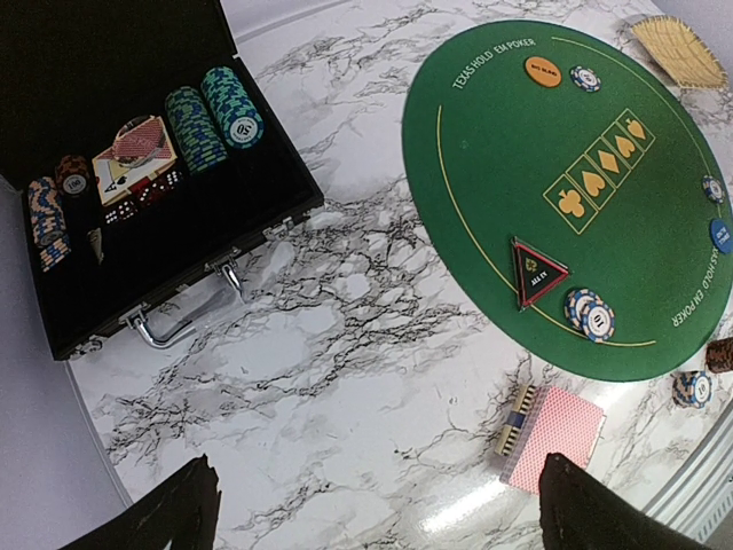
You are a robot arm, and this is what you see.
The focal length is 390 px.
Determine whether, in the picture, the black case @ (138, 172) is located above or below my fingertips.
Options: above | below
above
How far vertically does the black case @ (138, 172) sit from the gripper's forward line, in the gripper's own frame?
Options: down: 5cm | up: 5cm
up: 5cm
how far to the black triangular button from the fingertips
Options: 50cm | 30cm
30cm
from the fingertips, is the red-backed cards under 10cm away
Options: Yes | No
No
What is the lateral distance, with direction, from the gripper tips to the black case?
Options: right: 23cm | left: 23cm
left: 23cm
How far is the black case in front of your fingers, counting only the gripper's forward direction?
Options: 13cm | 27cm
27cm
